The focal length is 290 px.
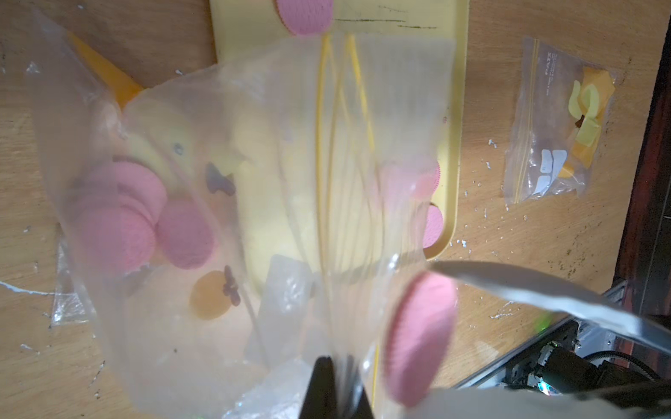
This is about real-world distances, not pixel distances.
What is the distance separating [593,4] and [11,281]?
0.64 m

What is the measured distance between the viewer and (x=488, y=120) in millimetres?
328

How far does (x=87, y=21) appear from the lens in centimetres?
15.1

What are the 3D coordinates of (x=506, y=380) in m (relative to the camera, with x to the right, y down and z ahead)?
(0.272, 0.257, 0.467)

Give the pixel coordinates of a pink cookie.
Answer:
(420, 335)

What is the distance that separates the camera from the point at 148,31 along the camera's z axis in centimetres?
16.5

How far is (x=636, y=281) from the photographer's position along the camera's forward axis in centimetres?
61.4

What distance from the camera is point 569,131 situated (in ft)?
1.32

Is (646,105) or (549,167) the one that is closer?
(549,167)

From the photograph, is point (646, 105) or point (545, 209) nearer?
point (545, 209)

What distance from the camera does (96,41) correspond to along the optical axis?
0.15 meters

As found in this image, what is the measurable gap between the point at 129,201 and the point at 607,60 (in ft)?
2.02

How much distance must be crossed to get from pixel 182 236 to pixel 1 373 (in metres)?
0.12

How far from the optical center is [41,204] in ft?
0.52

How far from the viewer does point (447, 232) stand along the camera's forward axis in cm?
32.6

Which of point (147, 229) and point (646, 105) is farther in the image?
point (646, 105)

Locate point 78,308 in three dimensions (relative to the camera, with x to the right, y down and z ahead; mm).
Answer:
(-161, 58, 176)

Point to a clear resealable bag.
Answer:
(266,215)

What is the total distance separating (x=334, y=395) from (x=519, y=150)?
0.38m
